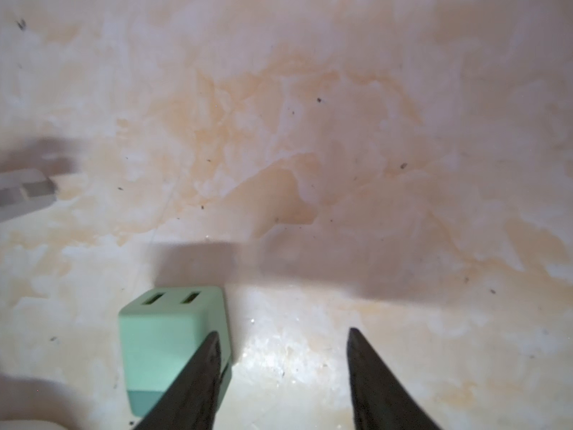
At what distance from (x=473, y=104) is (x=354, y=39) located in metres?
0.055

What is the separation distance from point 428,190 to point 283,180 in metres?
0.063

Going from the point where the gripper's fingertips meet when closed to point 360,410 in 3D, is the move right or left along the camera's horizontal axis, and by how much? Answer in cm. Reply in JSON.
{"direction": "right", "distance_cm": 2.8}

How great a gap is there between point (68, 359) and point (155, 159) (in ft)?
0.397

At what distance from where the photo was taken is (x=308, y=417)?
12.7cm

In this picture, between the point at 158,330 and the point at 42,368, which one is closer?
the point at 158,330

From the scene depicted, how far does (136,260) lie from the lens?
0.402ft

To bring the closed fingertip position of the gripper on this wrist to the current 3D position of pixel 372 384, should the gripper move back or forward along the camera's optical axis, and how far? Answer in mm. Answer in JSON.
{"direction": "back", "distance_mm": 23}

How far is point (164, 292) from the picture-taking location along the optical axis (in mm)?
117

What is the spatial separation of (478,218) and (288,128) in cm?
8.9

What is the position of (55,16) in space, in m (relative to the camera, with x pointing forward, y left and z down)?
(0.108, 0.108, -0.087)

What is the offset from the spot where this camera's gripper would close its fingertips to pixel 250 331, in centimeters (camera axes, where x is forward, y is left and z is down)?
(2.7, 1.5, 0.7)

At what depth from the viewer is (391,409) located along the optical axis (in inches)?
2.46

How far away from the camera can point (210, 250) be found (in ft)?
0.387

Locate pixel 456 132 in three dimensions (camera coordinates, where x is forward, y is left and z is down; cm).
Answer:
(10.0, -7.0, -3.2)

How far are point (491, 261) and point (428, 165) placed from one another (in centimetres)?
4.8

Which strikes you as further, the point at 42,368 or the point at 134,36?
the point at 42,368

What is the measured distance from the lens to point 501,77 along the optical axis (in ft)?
0.315

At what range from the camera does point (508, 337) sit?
11.1 cm

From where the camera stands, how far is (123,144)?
0.375ft

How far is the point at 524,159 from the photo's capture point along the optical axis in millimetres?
100

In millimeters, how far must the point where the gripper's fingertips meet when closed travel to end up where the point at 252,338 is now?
33

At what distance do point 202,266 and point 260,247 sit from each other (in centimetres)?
3.1

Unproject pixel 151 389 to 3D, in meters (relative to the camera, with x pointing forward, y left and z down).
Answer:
(0.101, 0.057, 0.069)
